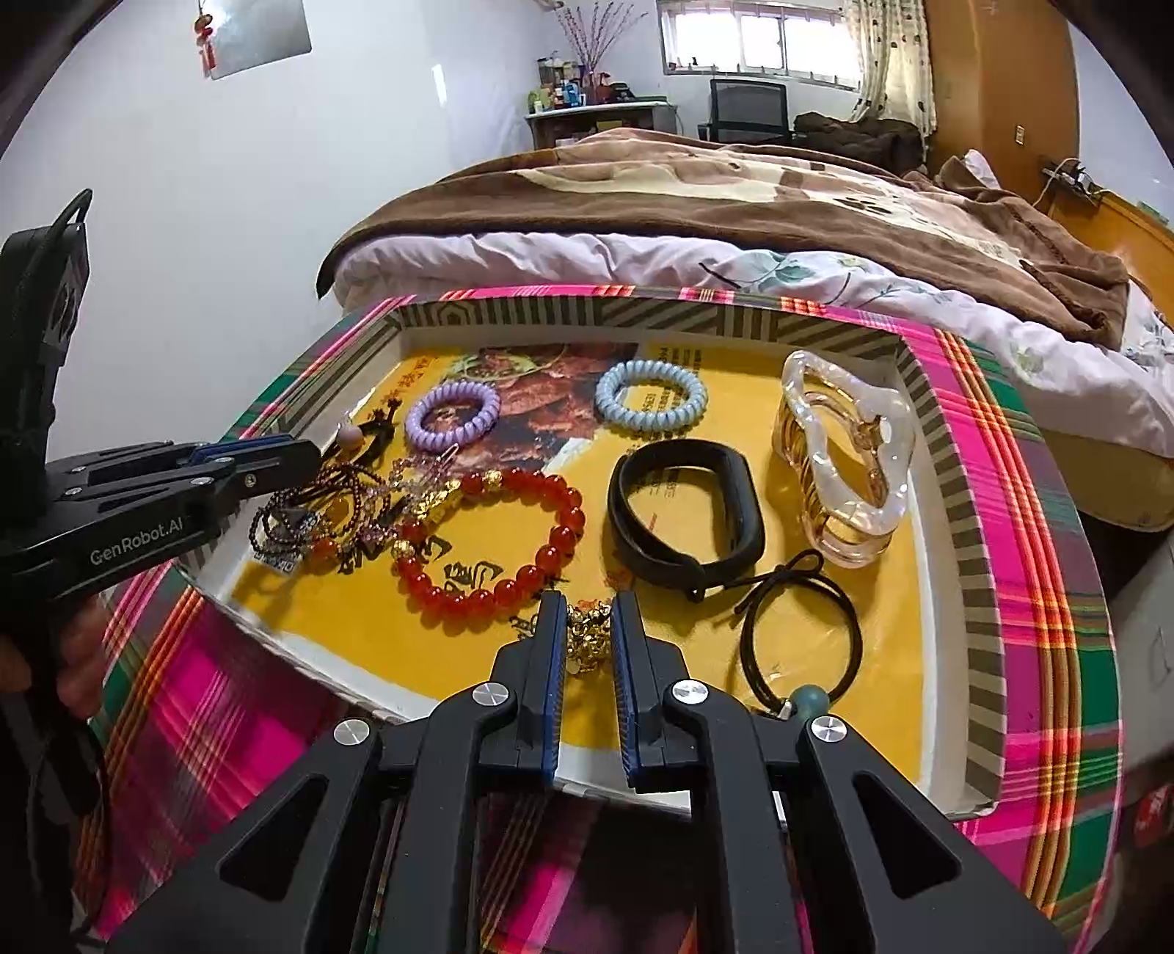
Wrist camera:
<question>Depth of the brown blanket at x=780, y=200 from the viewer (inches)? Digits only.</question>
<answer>26.4</answer>
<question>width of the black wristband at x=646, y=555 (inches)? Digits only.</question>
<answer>2.0</answer>
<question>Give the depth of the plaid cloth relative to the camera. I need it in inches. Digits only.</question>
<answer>3.8</answer>
